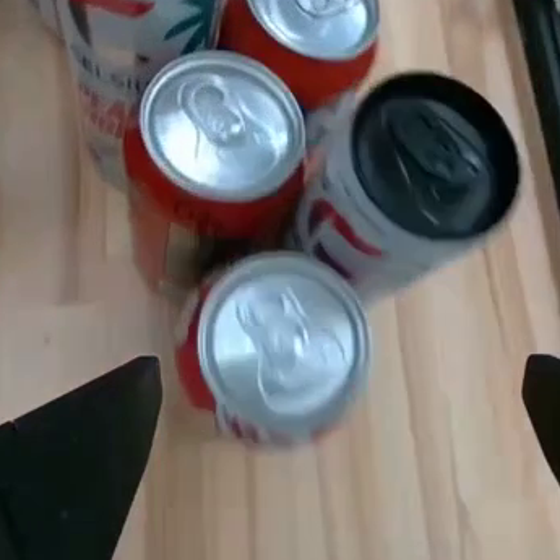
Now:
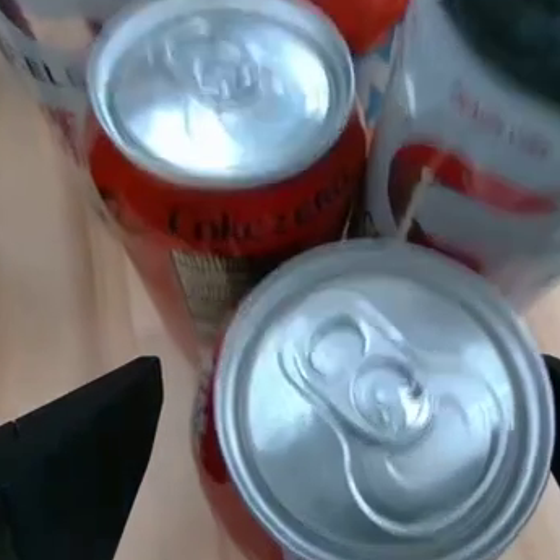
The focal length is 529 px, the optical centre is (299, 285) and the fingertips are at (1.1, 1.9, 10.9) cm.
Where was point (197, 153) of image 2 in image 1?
[199, 172]
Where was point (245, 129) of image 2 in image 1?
[232, 160]
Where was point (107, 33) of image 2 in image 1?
[155, 74]
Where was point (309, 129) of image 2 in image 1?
[271, 170]
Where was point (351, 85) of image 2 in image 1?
[301, 145]
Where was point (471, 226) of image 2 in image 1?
[347, 252]
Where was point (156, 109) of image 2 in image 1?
[178, 134]
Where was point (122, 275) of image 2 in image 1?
[104, 204]
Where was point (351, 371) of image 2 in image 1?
[272, 323]
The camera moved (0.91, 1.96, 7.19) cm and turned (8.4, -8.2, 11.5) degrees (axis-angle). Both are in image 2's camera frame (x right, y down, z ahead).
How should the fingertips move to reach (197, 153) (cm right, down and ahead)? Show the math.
Match in image 1: (199, 172)
Lens distortion: small
With the camera's turn undone = (199, 172) rotated by (-8.4, 8.2, -11.5) degrees = (265, 266)
Disparity in y = 266 - 153 = 113 px
Pixels from centre = 266 - 285 = -19 px
Depth = (focal length * move down - pixels from centre * move ahead) / disparity = (529 * 1.96 - (-19) * 7.19) / 113 = (1036.84 - (-136.61)) / 113 = 1173.45 / 113 = 10.4 cm
Right of the camera = (x - centre x) * depth / focal length = (197 - 299) * 10.4 / 529 = -2.0 cm
Down from the camera = (y - centre y) * depth / focal length = (153 - 285) * 10.4 / 529 = -2.6 cm
Offset = (right, down, depth) - fingertips = (-2.0, -2.6, 10.4) - (1.1, 1.9, 10.9) = (-3.1, -4.5, -0.5) cm
Between the fingers? no
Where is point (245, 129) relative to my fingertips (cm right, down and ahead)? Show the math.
Match in image 1: (232, 160)
Lens distortion: small
With the camera's turn undone = (232, 160) rotated by (-8.4, 8.2, -11.5) degrees = (293, 248)
Disparity in y = 248 - 129 = 119 px
Pixels from centre = 248 - 285 = -37 px
Depth = (focal length * move down - pixels from centre * move ahead) / disparity = (529 * 1.96 - (-37) * 7.19) / 119 = (1036.84 - (-266.03)) / 119 = 1302.87 / 119 = 10.9 cm
Right of the camera = (x - centre x) * depth / focal length = (245 - 299) * 10.9 / 529 = -1.1 cm
Down from the camera = (y - centre y) * depth / focal length = (129 - 285) * 10.9 / 529 = -3.2 cm
Offset = (right, down, depth) - fingertips = (-1.1, -3.2, 10.9) - (1.1, 1.9, 10.9) = (-2.2, -5.1, 0.0) cm
Between the fingers? no
